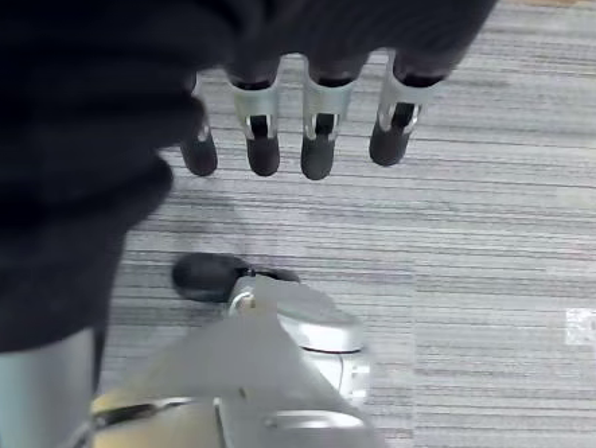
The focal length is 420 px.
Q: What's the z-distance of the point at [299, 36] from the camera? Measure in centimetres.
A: 8.6 centimetres.
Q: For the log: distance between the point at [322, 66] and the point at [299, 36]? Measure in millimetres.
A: Around 19 millimetres, point to point.
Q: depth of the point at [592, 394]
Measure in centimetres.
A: The point at [592, 394] sits about 63.0 centimetres away.
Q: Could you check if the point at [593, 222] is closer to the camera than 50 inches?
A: Yep
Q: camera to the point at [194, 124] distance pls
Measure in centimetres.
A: That's 6.3 centimetres.
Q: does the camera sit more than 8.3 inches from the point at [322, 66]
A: Nope
